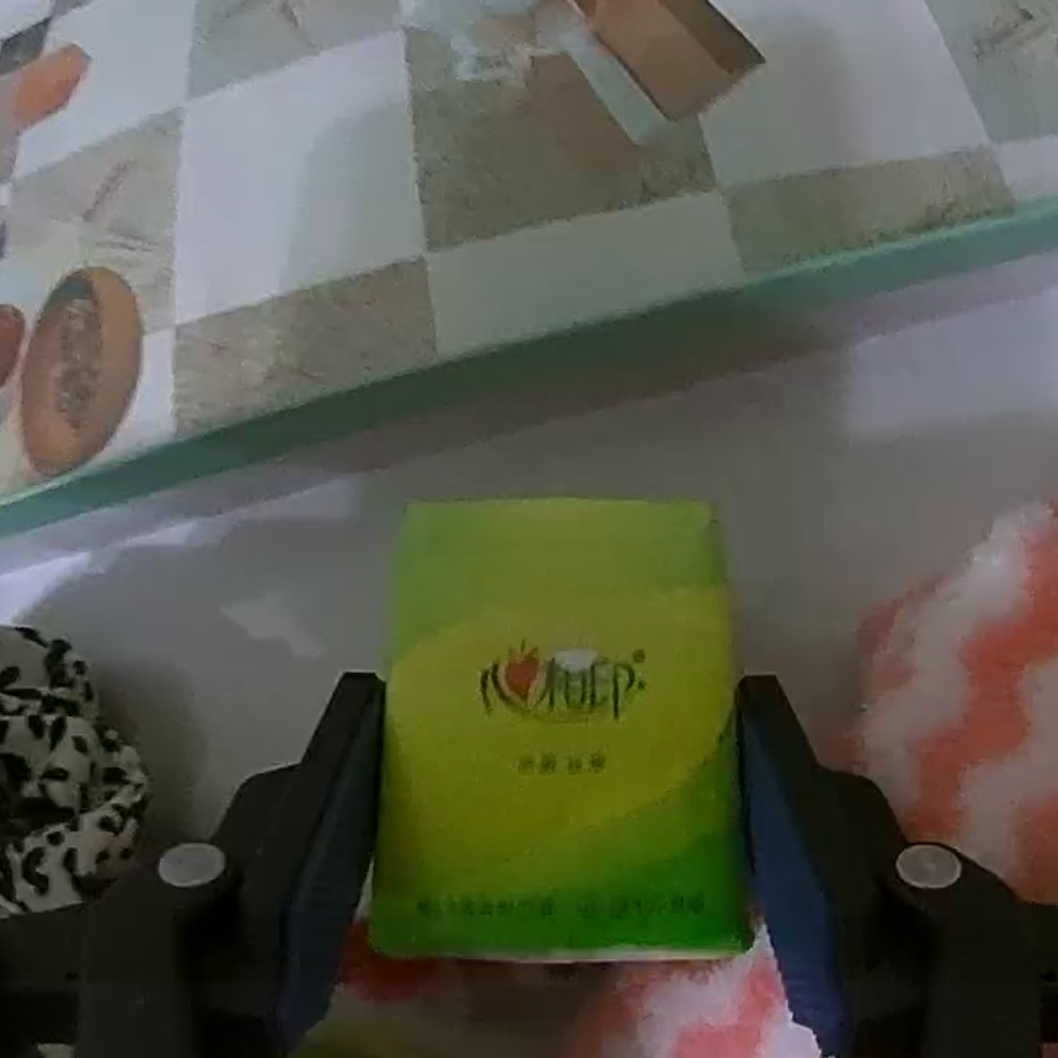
Width across the green tissue pack at (560, 784), please. Reply in plain English.
=> Something like 4.2 centimeters.
Please identify which of the green tissue pack at (560, 784) and the black-and-white spotted cloth at (26, 823) is nearest the camera. Reply in plain English.
=> The green tissue pack, it seems.
